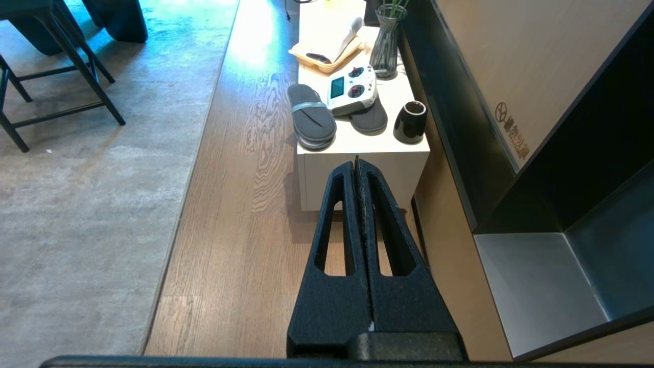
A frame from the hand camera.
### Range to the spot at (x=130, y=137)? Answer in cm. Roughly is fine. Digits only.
151

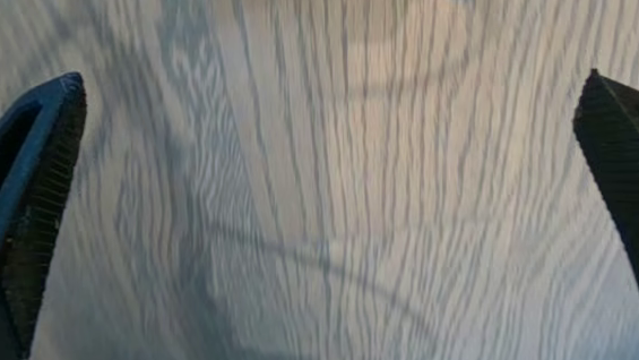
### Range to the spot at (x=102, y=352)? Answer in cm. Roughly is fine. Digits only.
42

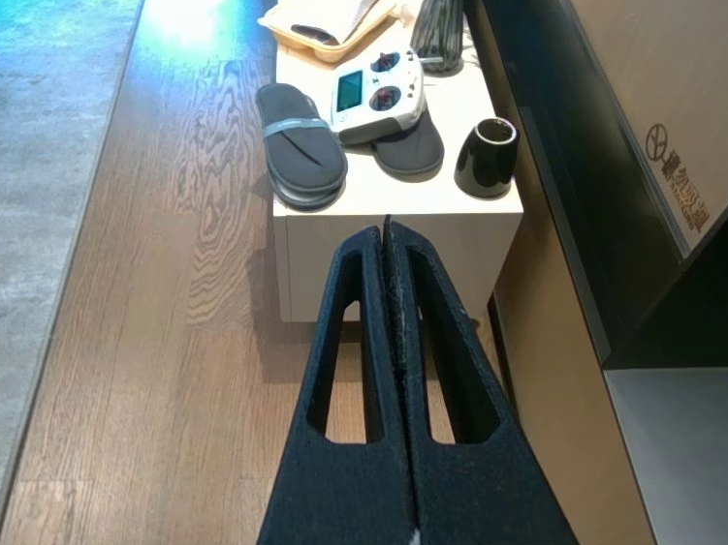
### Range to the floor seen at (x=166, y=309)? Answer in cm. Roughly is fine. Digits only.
128

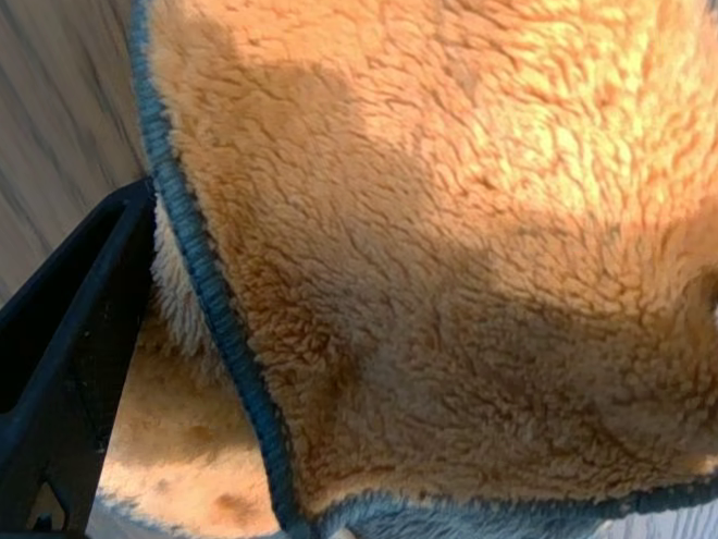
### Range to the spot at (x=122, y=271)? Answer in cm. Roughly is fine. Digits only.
10

